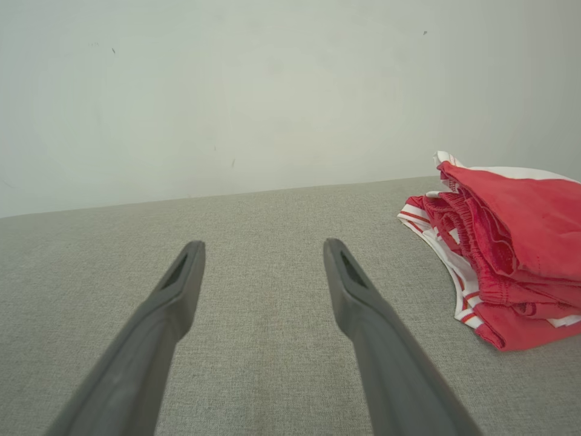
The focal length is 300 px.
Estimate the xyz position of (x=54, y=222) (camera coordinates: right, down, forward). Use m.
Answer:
(-0.376, 0.007, 0.445)

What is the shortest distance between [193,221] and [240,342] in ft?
0.69

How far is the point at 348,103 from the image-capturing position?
1.908ft

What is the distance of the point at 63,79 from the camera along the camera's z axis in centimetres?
55.4

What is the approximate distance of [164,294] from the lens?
3.09 inches

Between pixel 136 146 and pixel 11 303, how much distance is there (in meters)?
0.42

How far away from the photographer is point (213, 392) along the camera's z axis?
0.665ft

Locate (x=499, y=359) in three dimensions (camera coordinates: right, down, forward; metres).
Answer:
(0.145, 0.098, 0.209)

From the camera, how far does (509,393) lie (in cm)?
19.1

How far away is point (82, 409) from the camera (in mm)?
51

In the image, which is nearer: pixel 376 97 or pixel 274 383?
pixel 274 383

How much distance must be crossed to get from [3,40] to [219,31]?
0.43 meters

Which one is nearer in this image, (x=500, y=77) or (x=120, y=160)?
(x=500, y=77)

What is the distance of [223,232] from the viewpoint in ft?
1.19

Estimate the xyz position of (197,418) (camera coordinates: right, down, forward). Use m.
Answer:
(-0.061, 0.132, 0.191)

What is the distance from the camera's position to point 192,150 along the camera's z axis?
0.63 m

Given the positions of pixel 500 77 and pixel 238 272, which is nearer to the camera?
pixel 238 272

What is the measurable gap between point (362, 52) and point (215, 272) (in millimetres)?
475

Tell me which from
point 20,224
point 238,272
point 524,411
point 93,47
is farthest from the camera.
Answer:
point 93,47

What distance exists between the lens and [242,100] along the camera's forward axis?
1.896ft

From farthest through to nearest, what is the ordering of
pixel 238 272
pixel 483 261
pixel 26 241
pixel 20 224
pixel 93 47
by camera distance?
1. pixel 93 47
2. pixel 20 224
3. pixel 26 241
4. pixel 238 272
5. pixel 483 261

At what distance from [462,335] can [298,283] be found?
0.13m

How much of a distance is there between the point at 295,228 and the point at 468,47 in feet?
1.57
